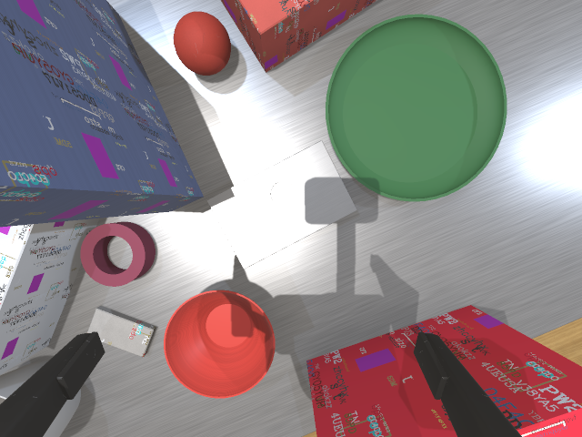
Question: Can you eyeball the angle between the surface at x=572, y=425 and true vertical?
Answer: 90°.

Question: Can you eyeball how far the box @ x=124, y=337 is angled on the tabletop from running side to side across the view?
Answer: 22°.

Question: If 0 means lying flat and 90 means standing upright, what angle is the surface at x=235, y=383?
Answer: 64°.

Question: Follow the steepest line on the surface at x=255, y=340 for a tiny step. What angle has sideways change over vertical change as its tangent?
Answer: 39°.

